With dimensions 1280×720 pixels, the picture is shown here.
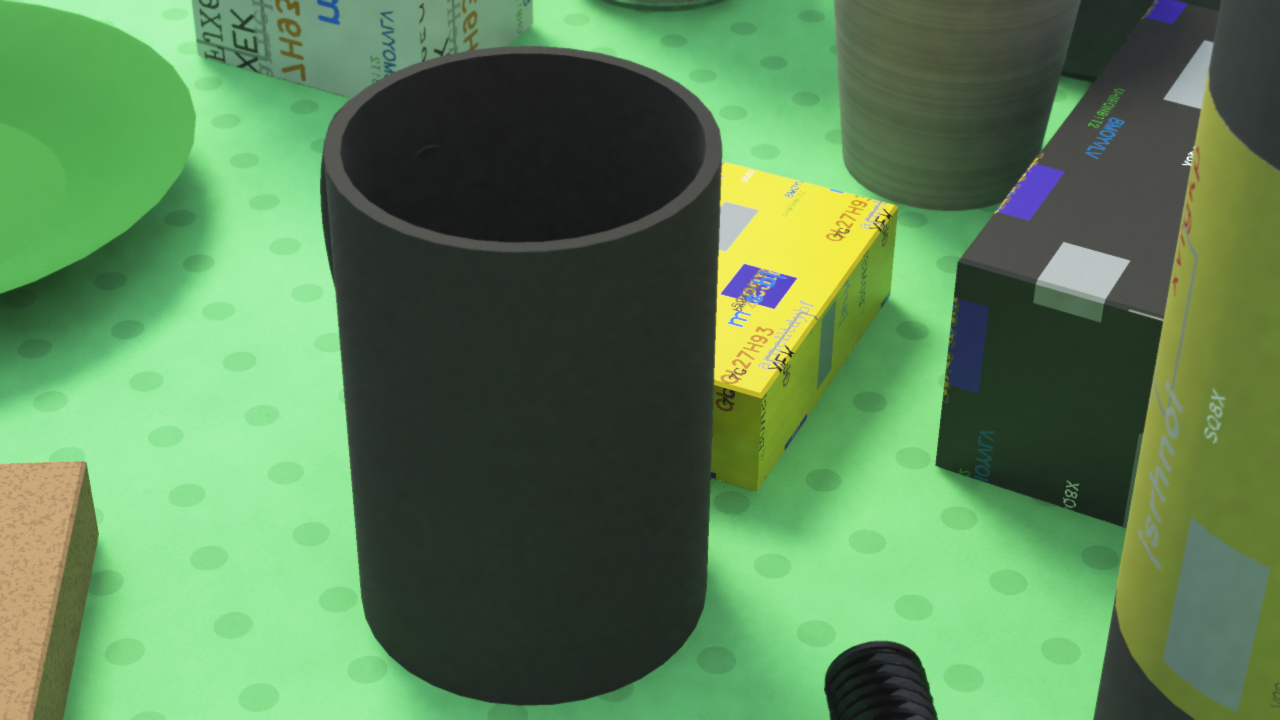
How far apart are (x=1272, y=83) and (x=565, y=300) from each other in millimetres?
128

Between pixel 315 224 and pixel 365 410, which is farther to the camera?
pixel 315 224

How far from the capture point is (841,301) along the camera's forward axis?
53.6cm

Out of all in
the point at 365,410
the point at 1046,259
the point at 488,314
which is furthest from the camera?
the point at 1046,259

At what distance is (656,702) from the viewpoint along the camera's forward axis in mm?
461

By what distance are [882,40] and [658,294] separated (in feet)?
0.63

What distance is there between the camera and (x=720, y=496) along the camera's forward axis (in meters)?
0.51

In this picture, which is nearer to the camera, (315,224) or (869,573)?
(869,573)

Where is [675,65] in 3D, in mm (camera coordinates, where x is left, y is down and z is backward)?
(-10, -86, -672)

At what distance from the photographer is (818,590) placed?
0.49 meters

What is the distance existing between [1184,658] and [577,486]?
11.4 cm

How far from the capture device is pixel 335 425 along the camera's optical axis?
53.3 cm

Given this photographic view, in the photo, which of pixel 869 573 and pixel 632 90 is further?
pixel 869 573

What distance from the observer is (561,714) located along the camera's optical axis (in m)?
0.46

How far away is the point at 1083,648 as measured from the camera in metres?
0.47

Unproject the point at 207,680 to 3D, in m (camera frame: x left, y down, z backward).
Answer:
(0.088, 0.065, -0.465)

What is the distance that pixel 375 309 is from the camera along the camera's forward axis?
41.6 cm

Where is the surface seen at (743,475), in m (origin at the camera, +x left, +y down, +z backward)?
(-0.023, 0.026, -0.513)

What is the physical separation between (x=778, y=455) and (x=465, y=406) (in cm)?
12.3

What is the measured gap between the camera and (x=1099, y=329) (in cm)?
48.0

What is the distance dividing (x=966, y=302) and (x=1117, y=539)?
0.06 m

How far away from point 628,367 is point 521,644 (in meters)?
0.07

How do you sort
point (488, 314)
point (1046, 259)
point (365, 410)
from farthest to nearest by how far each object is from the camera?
point (1046, 259) > point (365, 410) > point (488, 314)
